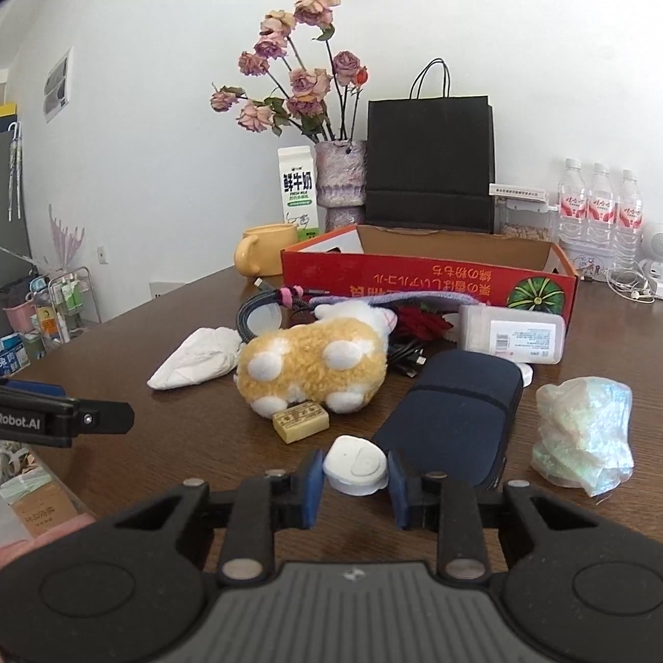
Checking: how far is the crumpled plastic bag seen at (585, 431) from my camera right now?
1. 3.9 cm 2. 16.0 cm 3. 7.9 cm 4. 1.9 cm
2.
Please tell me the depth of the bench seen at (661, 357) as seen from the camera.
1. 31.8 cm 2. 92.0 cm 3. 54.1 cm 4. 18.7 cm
1.
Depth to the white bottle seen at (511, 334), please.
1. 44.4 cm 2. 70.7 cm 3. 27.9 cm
3.
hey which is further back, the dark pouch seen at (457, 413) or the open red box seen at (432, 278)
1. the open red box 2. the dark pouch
1.
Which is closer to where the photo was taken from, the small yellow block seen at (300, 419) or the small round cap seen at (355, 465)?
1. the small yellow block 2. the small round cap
2.
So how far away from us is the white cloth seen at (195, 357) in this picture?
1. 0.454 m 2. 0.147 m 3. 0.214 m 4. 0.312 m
4.
